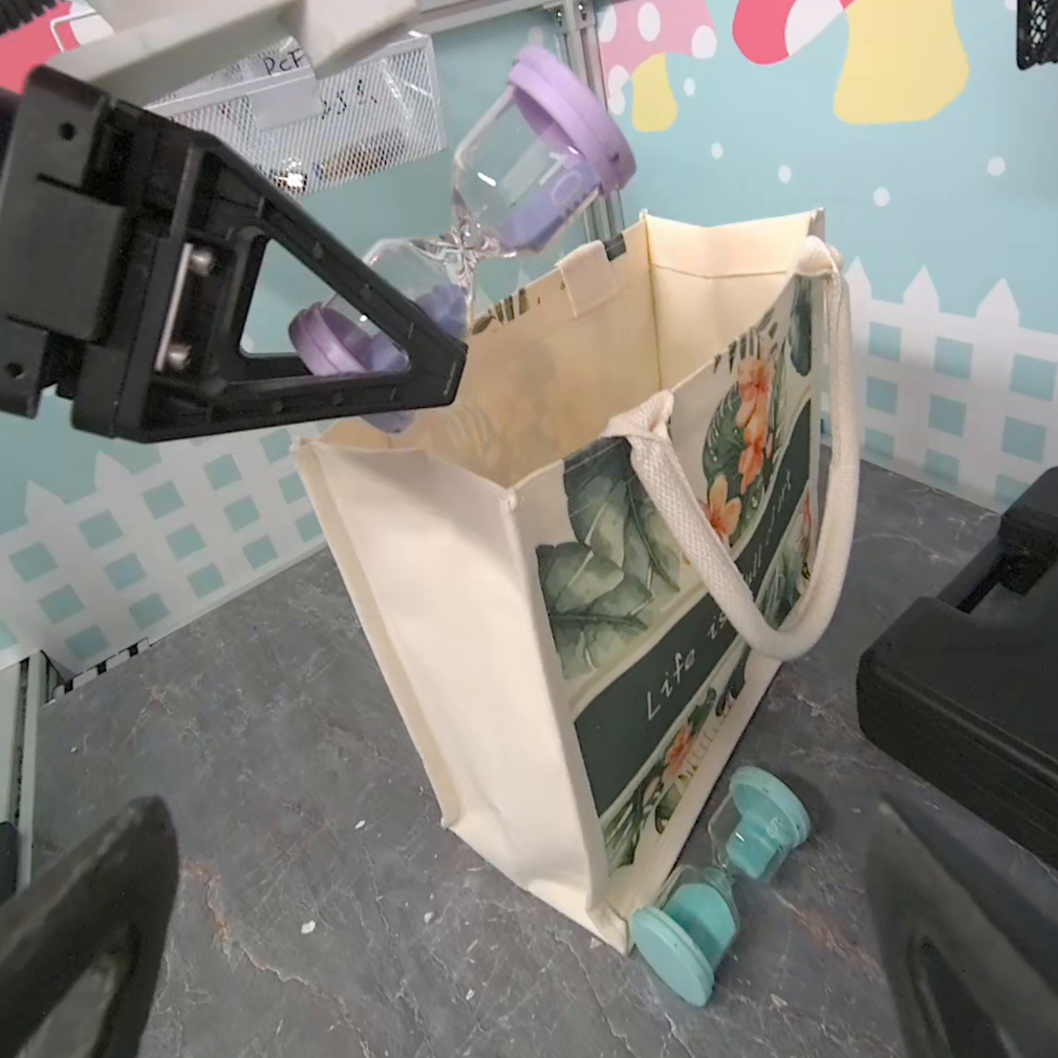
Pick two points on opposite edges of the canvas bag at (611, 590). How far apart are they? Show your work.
True size ≈ 26.3 cm
Endpoints: (388, 683), (856, 490)
Size in the image = √((856 − 388)² + (683 − 490)²) = 506 px
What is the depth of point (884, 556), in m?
0.54
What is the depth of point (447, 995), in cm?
36.0
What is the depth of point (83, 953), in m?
0.08
